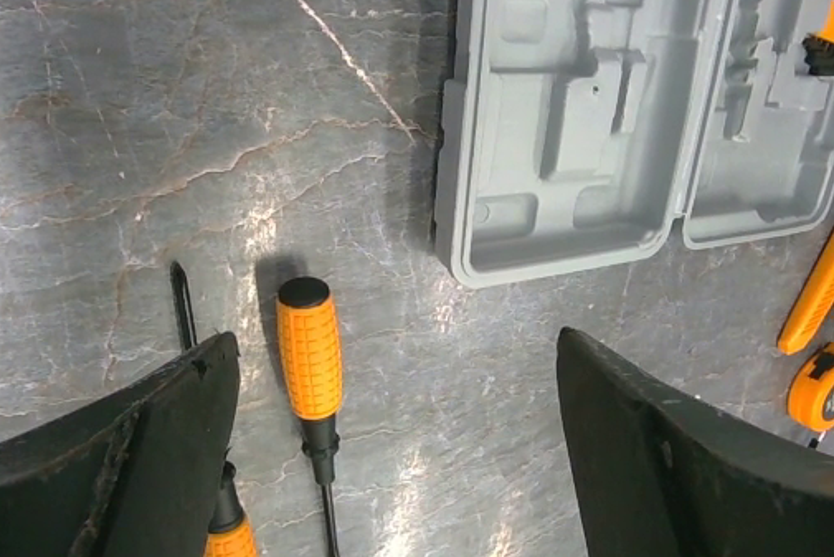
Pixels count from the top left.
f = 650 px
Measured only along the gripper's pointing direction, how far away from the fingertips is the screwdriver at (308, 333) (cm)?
4.8

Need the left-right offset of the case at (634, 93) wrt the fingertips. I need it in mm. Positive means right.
+98

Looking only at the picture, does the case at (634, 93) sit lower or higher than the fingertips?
Higher

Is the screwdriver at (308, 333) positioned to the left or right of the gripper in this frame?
left

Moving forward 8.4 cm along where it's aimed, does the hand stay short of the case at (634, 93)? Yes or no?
Yes

